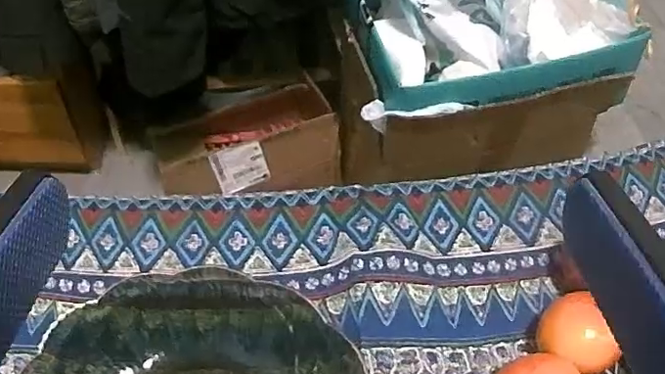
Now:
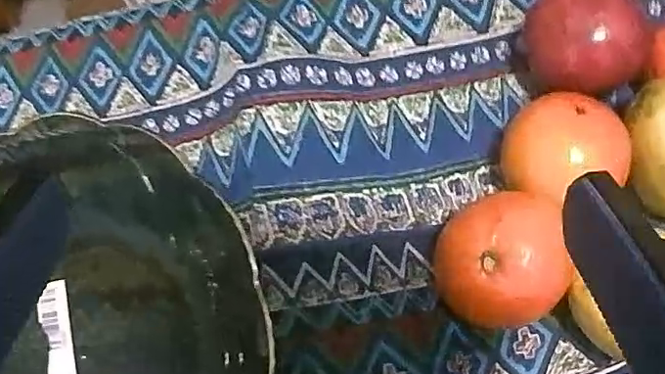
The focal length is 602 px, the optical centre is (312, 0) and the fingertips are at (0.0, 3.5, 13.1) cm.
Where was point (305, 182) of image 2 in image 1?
[397, 338]
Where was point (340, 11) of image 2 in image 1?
[430, 220]
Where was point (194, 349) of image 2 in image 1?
out of view
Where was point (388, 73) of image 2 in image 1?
[460, 269]
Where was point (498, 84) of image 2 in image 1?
[537, 283]
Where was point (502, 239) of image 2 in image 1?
out of view
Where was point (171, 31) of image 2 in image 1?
[299, 218]
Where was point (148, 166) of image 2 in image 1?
[289, 314]
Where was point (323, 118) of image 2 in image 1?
[413, 296]
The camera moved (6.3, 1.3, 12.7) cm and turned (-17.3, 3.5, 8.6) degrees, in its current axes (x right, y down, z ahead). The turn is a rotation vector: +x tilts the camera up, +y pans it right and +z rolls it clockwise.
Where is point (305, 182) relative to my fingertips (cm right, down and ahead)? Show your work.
Match in image 1: (397, 338)
Lens distortion: too large to triangulate
Depth: about 28.8 cm
Right of the camera: about -0.3 cm
Down from the camera: about 9.0 cm
Offset = (right, down, depth) - fingertips = (-0.3, 9.0, 28.8) - (0.0, 3.5, 13.1) = (-0.3, 5.5, 15.7) cm
Would closing now pinch that exact spot? no
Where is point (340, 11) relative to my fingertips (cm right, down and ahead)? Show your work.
Match in image 1: (430, 220)
Lens distortion: too large to triangulate
Depth: about 36.0 cm
Right of the camera = (x - centre x) * depth / focal length = (340 - 312) * 36.0 / 602 = 1.7 cm
Down from the camera = (y - centre y) * depth / focal length = (11 - 0) * 36.0 / 602 = 0.7 cm
Offset = (right, down, depth) - fingertips = (1.7, 0.7, 36.0) - (0.0, 3.5, 13.1) = (1.7, -2.8, 22.9) cm
Would closing now pinch that exact spot? no
